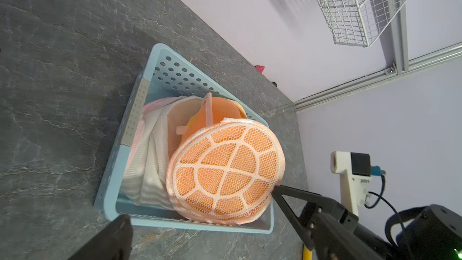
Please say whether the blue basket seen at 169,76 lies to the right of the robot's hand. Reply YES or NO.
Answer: NO.
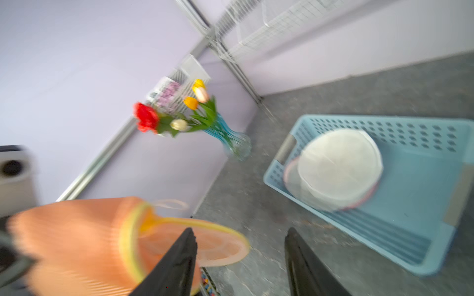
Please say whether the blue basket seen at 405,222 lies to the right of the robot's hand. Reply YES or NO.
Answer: YES.
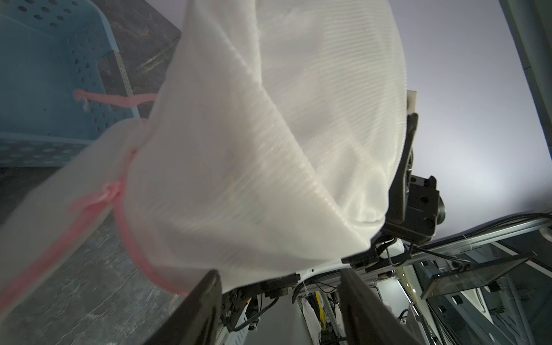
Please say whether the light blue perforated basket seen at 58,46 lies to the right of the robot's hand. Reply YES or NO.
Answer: NO.
